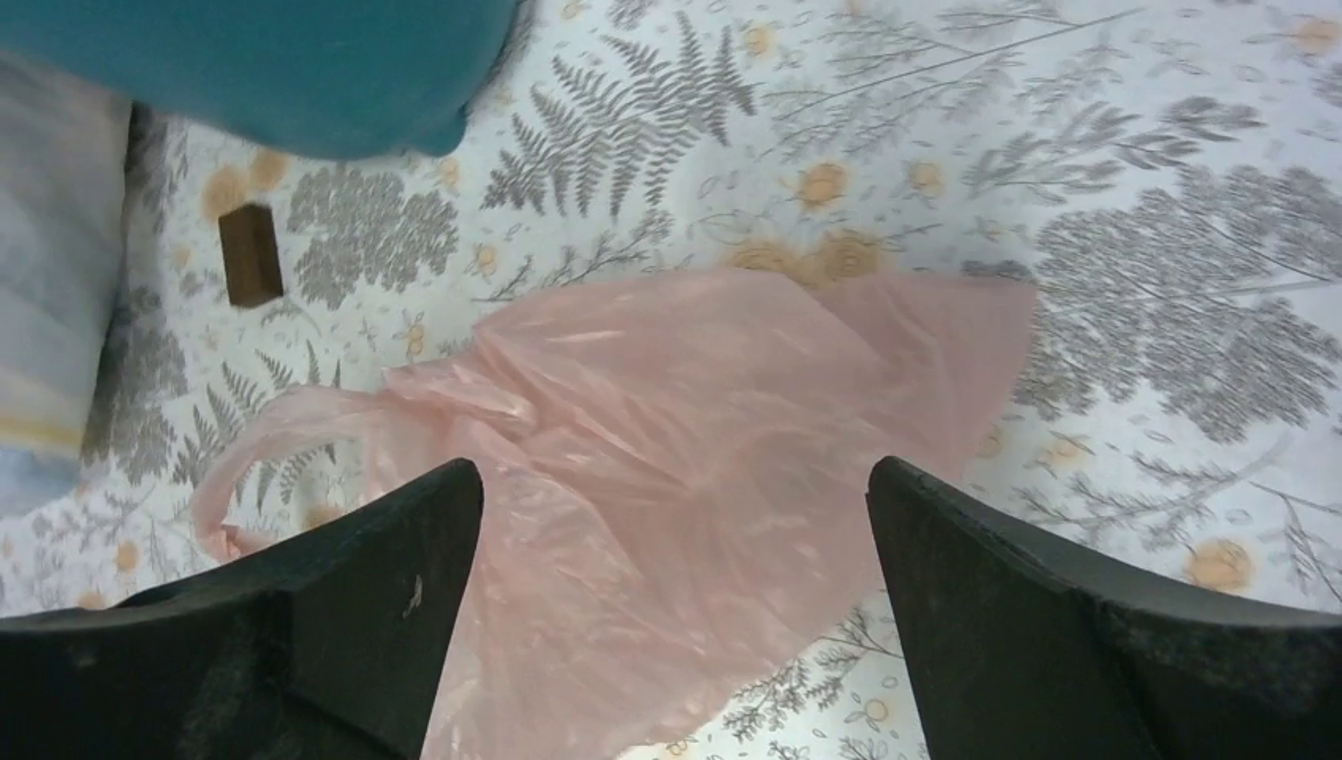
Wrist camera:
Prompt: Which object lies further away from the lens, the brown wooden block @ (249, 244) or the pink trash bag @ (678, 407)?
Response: I'd go with the brown wooden block.

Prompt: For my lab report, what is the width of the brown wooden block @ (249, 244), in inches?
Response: Something like 1.3 in.

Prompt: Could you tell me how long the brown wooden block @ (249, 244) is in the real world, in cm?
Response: 6.2 cm, roughly.

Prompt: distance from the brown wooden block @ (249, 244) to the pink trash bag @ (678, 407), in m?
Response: Around 0.299 m, point to point.

